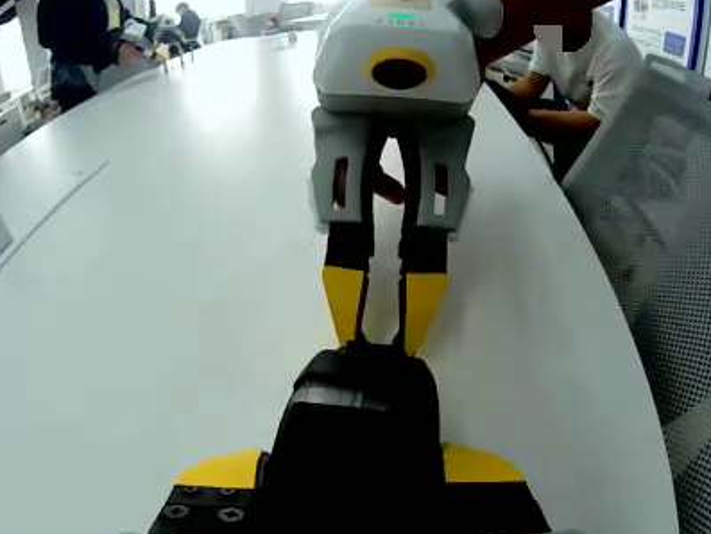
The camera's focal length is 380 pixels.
range to the spot at (154, 298) ... 9.7 inches.
deeper object, the spot at (172, 466) vs the spot at (308, 232) ... The spot at (308, 232).
deeper object, the spot at (500, 484) vs the spot at (647, 244) ... The spot at (647, 244).
farther from viewpoint the spot at (573, 232) vs the spot at (222, 389) ... The spot at (573, 232).
true distance the spot at (154, 298) to the spot at (647, 244) ... 15.2 inches.
